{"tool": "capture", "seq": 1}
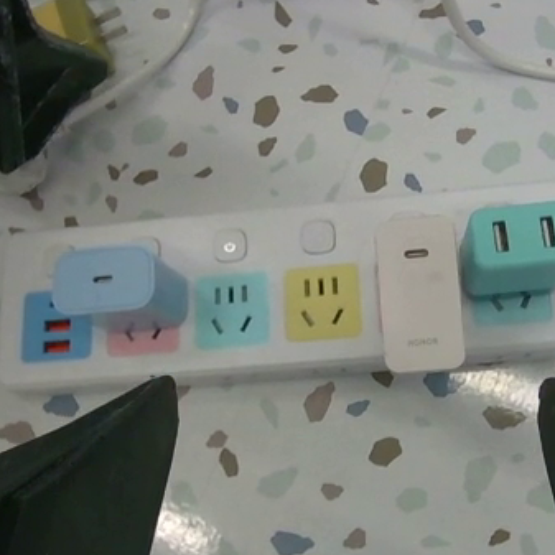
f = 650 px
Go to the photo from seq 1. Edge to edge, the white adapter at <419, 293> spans 3 cm.
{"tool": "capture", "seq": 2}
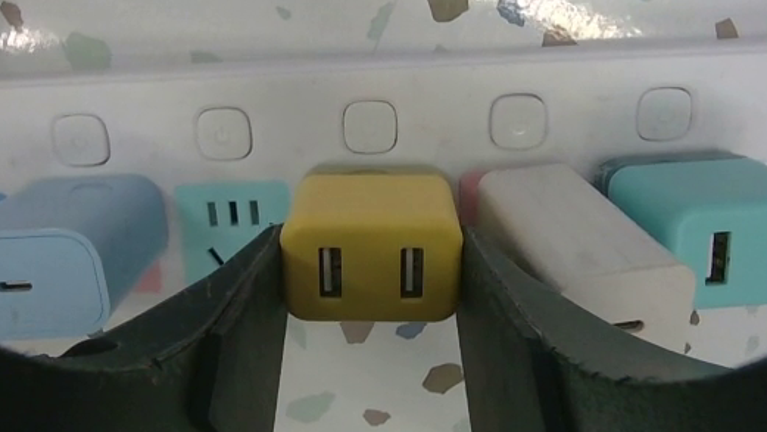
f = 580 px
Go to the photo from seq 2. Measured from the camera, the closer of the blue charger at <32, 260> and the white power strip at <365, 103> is the blue charger.
